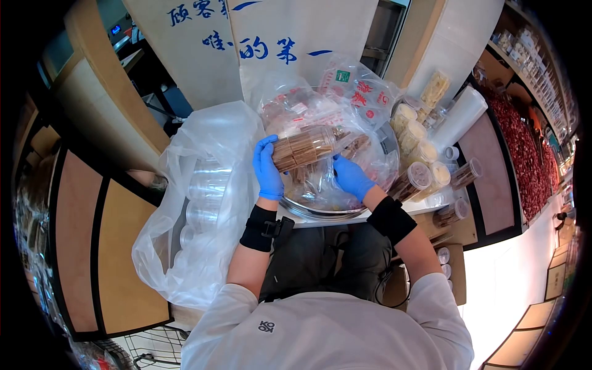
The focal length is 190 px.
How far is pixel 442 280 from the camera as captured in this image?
0.808 ft

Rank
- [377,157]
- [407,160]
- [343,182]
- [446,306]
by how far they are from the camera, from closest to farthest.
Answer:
[446,306]
[343,182]
[407,160]
[377,157]

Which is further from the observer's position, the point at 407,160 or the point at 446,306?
the point at 407,160

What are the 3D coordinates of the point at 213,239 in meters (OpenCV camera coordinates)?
(-0.181, 0.117, 0.357)

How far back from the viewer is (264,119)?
54.9 cm

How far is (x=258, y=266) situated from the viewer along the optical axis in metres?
0.375

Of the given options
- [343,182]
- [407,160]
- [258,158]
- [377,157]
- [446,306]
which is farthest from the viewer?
[377,157]

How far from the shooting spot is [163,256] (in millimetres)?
366

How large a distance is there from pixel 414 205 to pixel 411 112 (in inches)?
12.05

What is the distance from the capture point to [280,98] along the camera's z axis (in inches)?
22.60

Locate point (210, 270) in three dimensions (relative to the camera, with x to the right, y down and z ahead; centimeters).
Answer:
(-17.8, 17.4, 32.2)

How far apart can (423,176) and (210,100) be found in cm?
111.5

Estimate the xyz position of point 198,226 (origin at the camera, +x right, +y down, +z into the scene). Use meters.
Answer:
(-0.299, 0.127, 0.493)

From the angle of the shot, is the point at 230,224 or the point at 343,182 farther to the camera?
the point at 343,182

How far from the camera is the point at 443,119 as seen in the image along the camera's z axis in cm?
52.8

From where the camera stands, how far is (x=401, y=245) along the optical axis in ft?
1.178

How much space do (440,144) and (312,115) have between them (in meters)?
0.552

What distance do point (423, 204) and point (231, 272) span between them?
60.2 cm

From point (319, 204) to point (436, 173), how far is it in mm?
345

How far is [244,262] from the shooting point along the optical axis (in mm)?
369

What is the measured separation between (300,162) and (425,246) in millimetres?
331

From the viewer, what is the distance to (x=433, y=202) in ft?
1.721

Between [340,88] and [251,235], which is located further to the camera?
[340,88]
